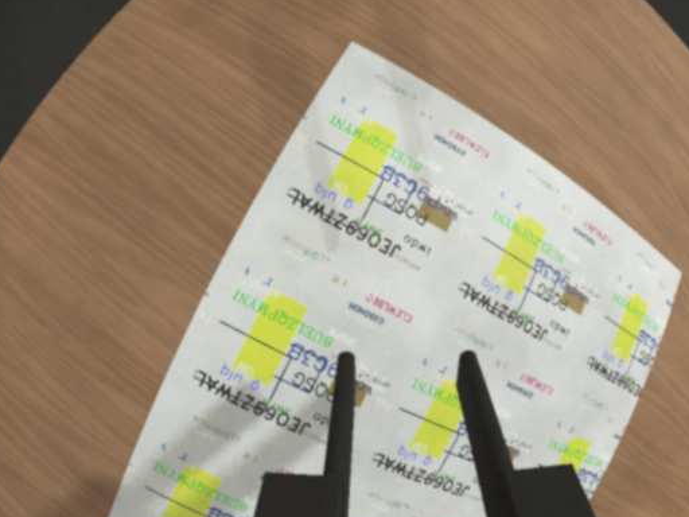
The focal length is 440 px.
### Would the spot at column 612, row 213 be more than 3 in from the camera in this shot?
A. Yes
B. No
A. Yes

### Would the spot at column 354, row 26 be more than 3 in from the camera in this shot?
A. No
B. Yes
B. Yes

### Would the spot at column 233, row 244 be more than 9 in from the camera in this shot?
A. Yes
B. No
B. No

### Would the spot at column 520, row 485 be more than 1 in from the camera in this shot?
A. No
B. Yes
B. Yes

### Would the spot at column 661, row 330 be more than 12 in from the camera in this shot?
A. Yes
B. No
B. No

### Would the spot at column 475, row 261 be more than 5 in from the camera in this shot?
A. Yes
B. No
A. Yes

